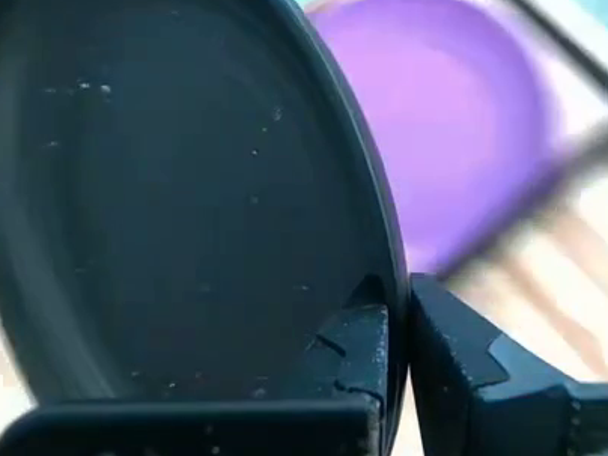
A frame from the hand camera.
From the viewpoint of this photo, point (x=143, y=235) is 169 millimetres away.
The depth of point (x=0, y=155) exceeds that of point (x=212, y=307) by 45 millimetres.
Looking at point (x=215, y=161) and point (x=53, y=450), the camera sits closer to point (x=53, y=450).
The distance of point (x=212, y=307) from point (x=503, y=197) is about 219 millimetres.
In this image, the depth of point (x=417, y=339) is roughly 84 millimetres.
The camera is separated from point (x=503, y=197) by 302 millimetres.
